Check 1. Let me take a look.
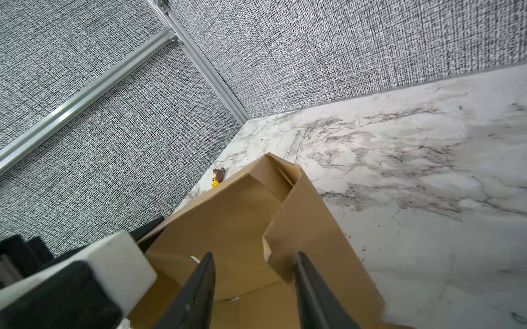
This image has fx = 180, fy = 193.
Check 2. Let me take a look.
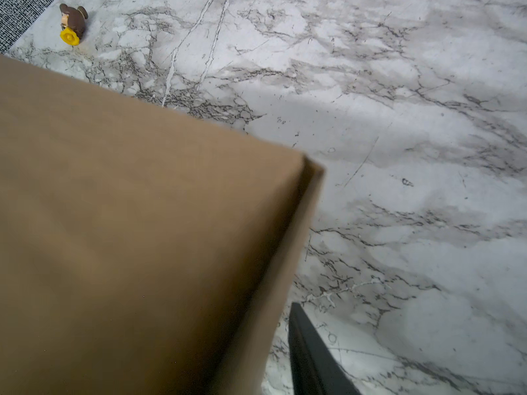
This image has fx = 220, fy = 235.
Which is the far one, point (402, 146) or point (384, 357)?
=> Point (402, 146).
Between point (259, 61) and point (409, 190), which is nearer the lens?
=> Point (409, 190).
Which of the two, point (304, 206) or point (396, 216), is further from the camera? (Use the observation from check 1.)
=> Point (396, 216).
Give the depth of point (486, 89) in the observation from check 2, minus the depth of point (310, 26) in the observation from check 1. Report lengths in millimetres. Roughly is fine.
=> -200 millimetres.
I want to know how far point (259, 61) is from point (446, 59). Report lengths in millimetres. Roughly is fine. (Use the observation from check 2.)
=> 183 millimetres.
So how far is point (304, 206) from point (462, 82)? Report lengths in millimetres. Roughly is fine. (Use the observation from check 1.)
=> 329 millimetres.
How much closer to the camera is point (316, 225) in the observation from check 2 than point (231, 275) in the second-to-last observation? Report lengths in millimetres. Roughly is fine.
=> 34 millimetres.
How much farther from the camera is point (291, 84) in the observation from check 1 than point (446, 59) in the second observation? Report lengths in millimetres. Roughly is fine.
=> 329 millimetres.
